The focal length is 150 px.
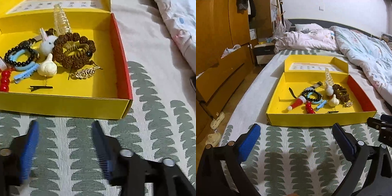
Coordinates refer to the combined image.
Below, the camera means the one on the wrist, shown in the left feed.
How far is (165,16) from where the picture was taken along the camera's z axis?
1.283ft

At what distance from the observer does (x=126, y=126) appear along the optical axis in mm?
231

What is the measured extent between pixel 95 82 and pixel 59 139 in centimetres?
11.6

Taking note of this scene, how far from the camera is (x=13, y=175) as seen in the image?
60 mm

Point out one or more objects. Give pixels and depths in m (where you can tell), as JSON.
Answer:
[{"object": "red bead string", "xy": [5, 82]}, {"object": "brown bead bracelet", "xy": [75, 51]}, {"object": "white rabbit charm", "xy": [48, 42], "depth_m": 0.254}, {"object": "open yellow box", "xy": [42, 102], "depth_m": 0.195}, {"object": "gold hair clip", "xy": [86, 72], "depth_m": 0.267}, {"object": "black bead bracelet", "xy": [20, 57]}]

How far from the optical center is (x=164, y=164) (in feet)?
0.249

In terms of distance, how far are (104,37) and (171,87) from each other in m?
0.196

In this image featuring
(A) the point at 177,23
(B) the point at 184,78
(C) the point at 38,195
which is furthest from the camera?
(A) the point at 177,23

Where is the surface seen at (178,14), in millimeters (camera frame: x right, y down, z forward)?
(267, -243, 366)

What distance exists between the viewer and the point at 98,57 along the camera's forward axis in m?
0.301

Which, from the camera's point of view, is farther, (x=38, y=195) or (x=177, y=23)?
(x=177, y=23)

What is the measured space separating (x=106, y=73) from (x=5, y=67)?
201 millimetres

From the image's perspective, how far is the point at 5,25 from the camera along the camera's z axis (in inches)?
12.85

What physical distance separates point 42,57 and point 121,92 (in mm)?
179

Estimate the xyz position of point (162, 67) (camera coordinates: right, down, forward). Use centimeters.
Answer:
(15.3, -6.6, 32.0)

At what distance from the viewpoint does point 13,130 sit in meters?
0.217

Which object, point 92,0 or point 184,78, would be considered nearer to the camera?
point 184,78

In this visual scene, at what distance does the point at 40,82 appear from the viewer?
0.253m
